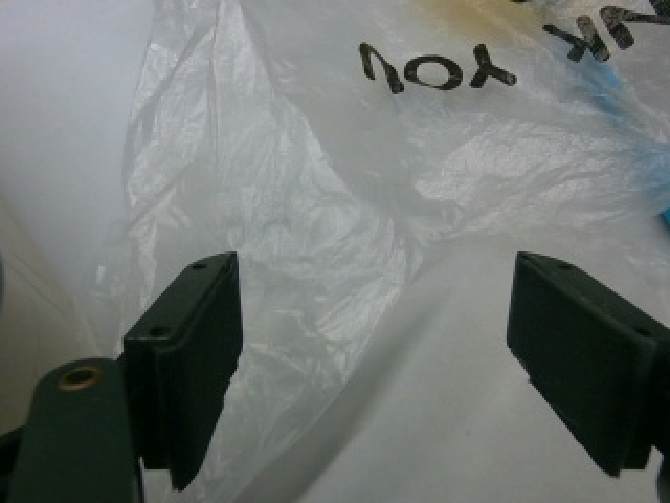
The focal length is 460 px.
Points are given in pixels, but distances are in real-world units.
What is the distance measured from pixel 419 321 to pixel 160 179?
0.424ft

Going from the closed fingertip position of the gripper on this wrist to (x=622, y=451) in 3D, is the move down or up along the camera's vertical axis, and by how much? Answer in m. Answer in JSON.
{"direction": "down", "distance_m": 0.024}

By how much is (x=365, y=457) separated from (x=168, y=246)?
4.37 inches

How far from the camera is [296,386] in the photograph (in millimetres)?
156

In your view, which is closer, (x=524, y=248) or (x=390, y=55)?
(x=524, y=248)

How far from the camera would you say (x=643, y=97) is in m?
0.210

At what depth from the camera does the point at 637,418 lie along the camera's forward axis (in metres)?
0.067

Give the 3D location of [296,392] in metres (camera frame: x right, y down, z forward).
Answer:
(-0.013, 0.048, 0.155)

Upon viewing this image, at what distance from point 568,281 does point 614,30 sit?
0.212m

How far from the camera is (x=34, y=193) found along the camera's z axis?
0.204 m

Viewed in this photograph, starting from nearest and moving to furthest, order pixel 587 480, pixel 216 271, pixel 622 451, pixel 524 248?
1. pixel 622 451
2. pixel 216 271
3. pixel 587 480
4. pixel 524 248

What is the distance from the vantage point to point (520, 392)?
0.151 m

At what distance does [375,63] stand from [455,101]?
0.046 meters

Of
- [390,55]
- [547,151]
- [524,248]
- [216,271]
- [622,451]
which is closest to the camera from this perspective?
[622,451]

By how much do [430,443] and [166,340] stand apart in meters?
0.107

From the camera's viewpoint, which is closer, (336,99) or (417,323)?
(417,323)

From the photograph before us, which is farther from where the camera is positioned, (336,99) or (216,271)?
(336,99)

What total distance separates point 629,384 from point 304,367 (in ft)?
0.358

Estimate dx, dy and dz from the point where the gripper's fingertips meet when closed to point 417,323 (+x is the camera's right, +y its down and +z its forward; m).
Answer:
(0.020, 0.019, 0.052)

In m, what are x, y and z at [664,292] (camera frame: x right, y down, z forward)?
(0.122, 0.015, 0.165)

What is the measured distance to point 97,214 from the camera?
19.6cm

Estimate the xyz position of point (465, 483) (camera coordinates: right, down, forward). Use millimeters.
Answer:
(40, 71, 138)

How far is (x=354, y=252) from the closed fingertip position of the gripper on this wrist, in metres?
0.068

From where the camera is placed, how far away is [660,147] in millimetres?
198

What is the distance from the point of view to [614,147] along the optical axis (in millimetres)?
199

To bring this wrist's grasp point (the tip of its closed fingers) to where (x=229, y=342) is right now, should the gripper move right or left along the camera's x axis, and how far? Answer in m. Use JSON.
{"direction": "left", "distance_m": 0.032}

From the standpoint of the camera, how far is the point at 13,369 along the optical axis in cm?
9.1
